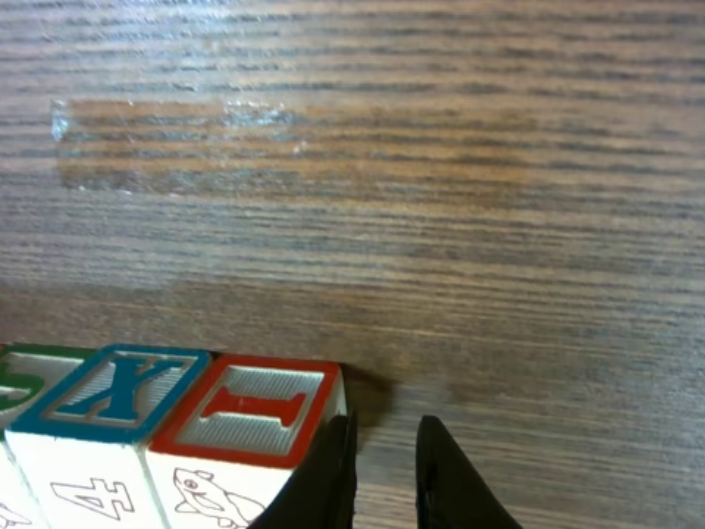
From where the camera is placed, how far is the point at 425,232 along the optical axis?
8.7 cm

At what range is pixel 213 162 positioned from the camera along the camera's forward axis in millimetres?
91

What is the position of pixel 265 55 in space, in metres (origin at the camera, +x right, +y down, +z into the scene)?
(-0.014, -0.035, 0.080)

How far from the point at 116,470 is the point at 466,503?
6.7cm

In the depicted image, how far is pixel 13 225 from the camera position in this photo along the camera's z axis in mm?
109

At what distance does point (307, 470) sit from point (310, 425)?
2.0 cm

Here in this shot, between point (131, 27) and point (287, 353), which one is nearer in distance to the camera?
point (131, 27)

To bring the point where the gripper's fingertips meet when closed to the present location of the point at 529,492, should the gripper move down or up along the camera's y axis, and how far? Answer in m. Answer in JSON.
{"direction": "down", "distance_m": 0.019}

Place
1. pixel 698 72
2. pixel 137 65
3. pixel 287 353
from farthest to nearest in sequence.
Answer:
pixel 287 353 > pixel 137 65 > pixel 698 72

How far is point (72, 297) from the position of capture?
11.5 cm

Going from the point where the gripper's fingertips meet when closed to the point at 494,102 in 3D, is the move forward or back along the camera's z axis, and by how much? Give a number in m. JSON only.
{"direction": "back", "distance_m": 0.020}

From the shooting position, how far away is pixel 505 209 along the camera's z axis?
0.082 metres

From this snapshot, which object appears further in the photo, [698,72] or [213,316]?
[213,316]

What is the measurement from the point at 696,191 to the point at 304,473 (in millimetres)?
75

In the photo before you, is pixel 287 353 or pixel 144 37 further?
pixel 287 353

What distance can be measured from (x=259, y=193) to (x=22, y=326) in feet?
0.253

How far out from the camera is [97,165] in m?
0.098

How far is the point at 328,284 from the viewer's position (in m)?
0.097

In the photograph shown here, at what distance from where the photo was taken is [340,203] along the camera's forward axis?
8.9 cm

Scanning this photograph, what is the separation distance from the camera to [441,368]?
0.099 metres

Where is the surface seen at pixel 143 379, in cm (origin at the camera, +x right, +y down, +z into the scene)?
(-4.5, 2.5, 10.5)

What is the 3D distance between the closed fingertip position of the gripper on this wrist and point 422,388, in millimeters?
14

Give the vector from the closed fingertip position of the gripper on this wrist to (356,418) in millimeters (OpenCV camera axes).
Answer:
(-6, 1, 15)

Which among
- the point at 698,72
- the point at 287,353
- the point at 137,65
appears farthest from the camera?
the point at 287,353

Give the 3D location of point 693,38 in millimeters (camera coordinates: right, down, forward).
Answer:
(49, -32, 64)

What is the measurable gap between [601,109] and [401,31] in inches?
1.32

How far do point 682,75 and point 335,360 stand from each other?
8.1cm
